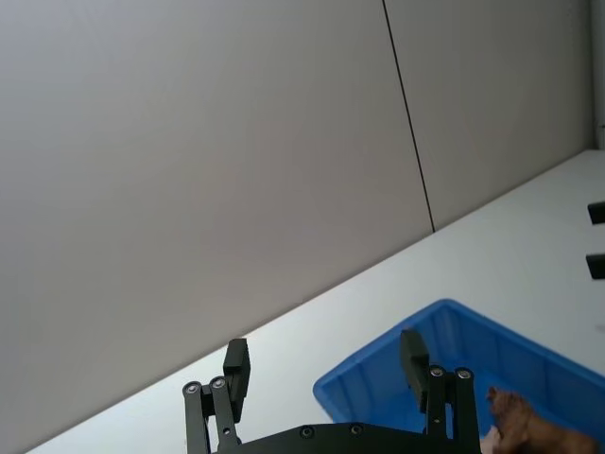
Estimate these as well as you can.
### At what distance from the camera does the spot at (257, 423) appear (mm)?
420mm

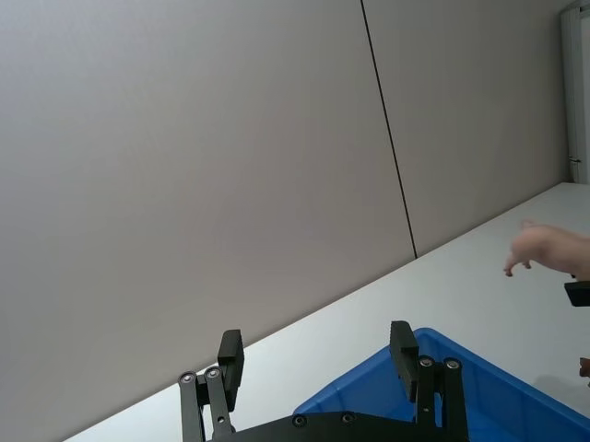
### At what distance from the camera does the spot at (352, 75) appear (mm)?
574mm

